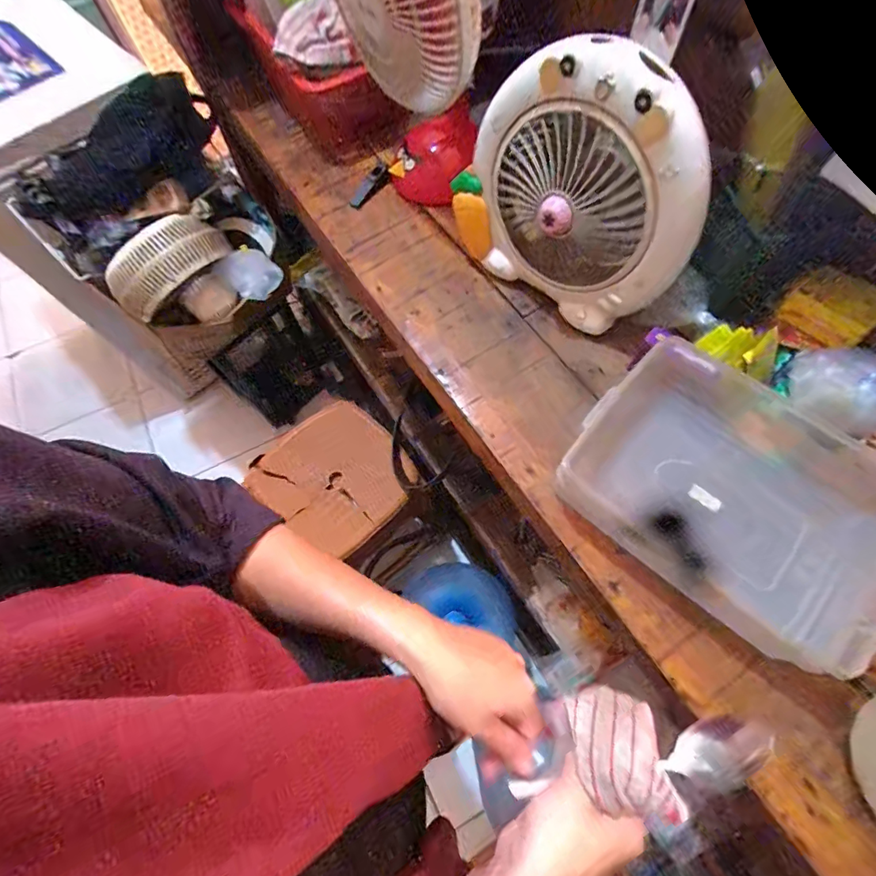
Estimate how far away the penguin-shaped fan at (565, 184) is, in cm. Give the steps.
Edge pixels: (649, 49), (498, 278)
Real size parallel to the image plane ≈ 28.5 cm
Apparent size = sqrt((649 - 498)^2 + (278 - 49)^2) = 274 px
Focal length ≈ 450 px
Distance = focal length * real size / apparent size = 450 * 28.5 / 274 = 46.8 cm
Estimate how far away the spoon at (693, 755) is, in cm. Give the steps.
Edge pixels: (507, 782), (774, 745)
Real size parallel to the image plane ≈ 18.0 cm
Apparent size = sqrt((774 - 507)^2 + (782 - 745)^2) = 270 px
Distance = focal length * real size / apparent size = 450 * 18.0 / 270 = 30.0 cm
